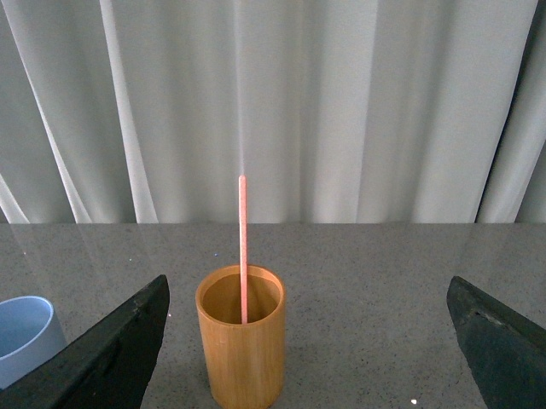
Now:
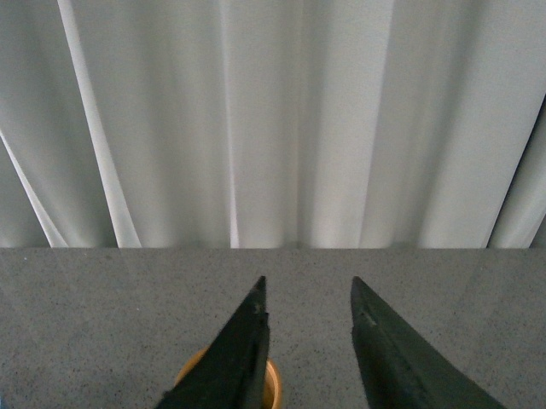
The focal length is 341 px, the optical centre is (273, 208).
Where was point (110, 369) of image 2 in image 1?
hidden
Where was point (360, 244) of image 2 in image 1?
[357, 216]
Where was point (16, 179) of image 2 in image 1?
[49, 158]
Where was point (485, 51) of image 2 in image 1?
[461, 38]
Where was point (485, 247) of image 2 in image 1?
[473, 221]
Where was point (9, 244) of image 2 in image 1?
[40, 220]
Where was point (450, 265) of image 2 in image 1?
[440, 236]
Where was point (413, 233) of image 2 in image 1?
[406, 210]
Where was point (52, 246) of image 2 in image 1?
[77, 222]
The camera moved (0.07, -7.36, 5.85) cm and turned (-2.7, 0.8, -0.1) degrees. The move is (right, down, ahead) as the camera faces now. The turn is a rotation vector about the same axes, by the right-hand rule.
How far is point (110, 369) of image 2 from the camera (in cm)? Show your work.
Same point in image 1: hidden, so can't triangulate
Estimated depth ≈ 40.6 cm
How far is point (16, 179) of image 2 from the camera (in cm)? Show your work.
Same point in image 1: (49, 158)
Lens distortion: small
Without the rotation = (49, 158) rotated by (2.7, -0.8, 0.1) degrees = (40, 141)
Shift in y = 141 − 179 = -38 px
Pixels from centre = 141 − 208 = -67 px
Depth = (focal length × move down − pixels from centre × move ahead) ÷ shift = (341 × (-7.36) − (-67) × 5.85) ÷ (-38) = (-2509.76 − (-391.95)) ÷ (-38) = -2117.81 ÷ (-38) = 55.7 cm
